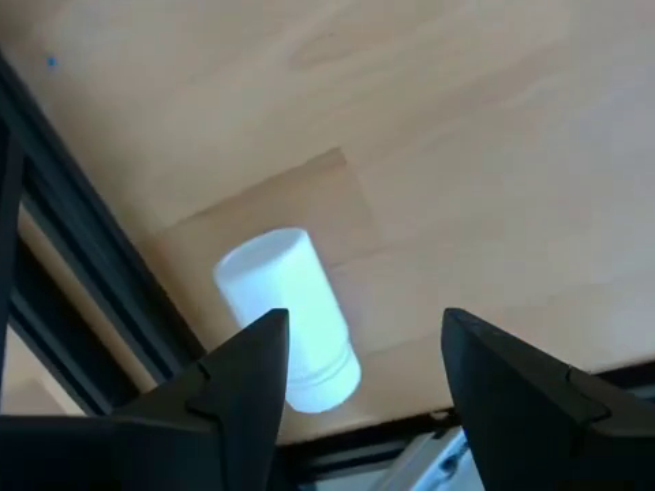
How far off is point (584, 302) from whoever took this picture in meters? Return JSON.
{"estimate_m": 0.18}
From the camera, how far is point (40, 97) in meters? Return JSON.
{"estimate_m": 0.18}
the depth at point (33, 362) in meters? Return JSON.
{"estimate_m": 0.24}
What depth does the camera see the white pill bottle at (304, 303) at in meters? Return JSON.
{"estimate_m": 0.16}
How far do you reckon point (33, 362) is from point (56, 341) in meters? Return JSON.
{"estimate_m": 0.05}
